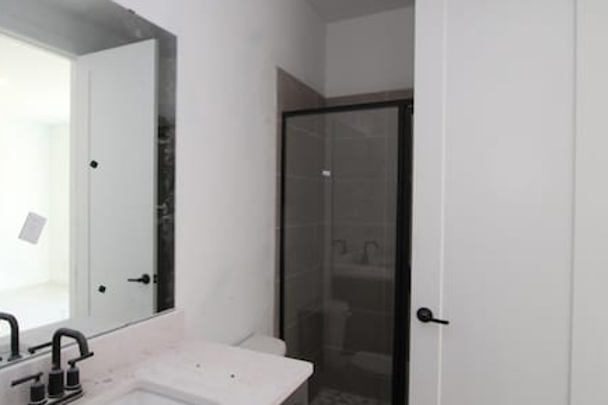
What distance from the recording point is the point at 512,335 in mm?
1580

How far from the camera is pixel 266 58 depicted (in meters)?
2.09

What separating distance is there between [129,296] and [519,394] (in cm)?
152

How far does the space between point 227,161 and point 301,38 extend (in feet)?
3.86

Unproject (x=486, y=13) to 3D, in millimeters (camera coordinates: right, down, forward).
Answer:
(716, -751, 1595)

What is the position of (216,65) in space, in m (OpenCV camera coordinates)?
(-0.39, -0.61, 1.68)

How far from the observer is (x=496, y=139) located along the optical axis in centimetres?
159

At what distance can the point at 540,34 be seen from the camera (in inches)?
60.2

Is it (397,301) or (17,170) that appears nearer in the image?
(17,170)

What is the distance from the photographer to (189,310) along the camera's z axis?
1.53 metres

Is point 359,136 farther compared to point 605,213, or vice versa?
point 359,136

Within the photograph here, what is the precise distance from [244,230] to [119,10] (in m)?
1.09

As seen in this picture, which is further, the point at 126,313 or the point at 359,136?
the point at 359,136

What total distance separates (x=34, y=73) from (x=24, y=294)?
23.8 inches

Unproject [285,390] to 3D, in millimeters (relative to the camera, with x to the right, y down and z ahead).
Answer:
(-57, 515, 1060)

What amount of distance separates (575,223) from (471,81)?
0.65 metres

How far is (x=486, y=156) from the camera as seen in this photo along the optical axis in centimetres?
160

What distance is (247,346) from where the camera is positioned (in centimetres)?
185

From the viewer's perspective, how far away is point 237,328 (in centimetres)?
188

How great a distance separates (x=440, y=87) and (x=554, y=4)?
0.46 meters

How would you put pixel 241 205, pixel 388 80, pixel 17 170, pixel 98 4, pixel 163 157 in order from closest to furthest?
1. pixel 17 170
2. pixel 98 4
3. pixel 163 157
4. pixel 241 205
5. pixel 388 80

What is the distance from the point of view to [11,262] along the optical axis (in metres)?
0.95

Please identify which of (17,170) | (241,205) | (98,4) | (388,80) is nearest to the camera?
(17,170)
